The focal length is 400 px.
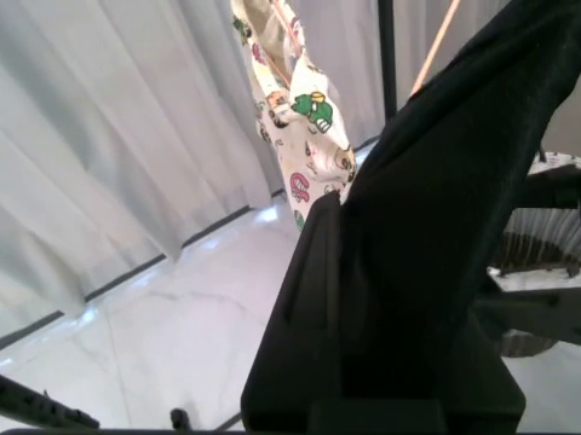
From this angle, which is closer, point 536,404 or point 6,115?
point 536,404

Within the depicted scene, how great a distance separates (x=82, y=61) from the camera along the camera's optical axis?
1.092 m

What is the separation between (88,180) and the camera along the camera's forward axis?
128.8cm

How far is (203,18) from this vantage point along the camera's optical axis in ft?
3.712

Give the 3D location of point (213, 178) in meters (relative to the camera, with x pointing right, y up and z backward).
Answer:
(-0.280, 0.146, -1.503)

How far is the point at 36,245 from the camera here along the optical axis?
1.343 meters

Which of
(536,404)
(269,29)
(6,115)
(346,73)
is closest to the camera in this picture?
(269,29)

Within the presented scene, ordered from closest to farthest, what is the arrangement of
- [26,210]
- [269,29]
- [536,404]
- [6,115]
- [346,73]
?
[269,29], [536,404], [6,115], [26,210], [346,73]

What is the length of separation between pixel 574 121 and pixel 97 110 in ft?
5.217

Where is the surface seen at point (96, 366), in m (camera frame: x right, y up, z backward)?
(-0.640, -0.498, -1.356)

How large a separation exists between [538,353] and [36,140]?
1.500 metres

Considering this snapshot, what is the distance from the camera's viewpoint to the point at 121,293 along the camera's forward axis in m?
1.533

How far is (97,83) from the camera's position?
3.745 ft

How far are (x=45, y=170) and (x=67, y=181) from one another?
66 millimetres

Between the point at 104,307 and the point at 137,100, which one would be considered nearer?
the point at 137,100

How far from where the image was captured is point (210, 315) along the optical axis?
1385mm

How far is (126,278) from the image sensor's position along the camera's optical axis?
156.4 centimetres

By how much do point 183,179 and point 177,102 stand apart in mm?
292

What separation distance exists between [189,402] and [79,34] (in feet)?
3.509

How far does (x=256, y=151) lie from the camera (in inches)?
57.40

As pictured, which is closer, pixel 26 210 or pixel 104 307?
pixel 26 210

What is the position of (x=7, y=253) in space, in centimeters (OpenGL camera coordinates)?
(-87.2, -11.1, -129.2)

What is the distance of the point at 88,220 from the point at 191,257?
38.1 cm
